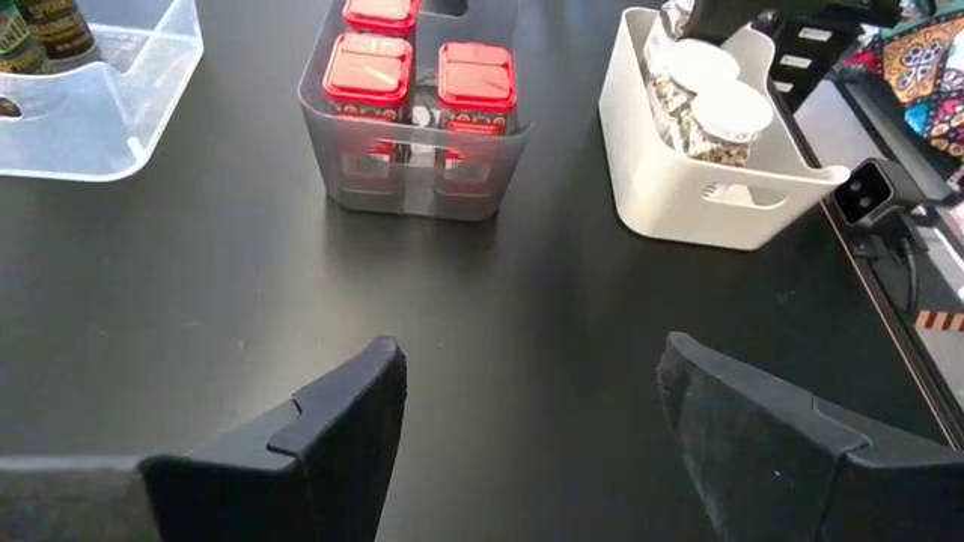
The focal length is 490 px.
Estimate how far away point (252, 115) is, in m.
0.38
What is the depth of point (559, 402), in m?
0.28
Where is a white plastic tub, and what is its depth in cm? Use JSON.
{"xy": [85, 133], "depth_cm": 28.7}
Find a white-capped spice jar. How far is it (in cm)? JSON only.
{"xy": [728, 118], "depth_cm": 29.0}
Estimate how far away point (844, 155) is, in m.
2.10
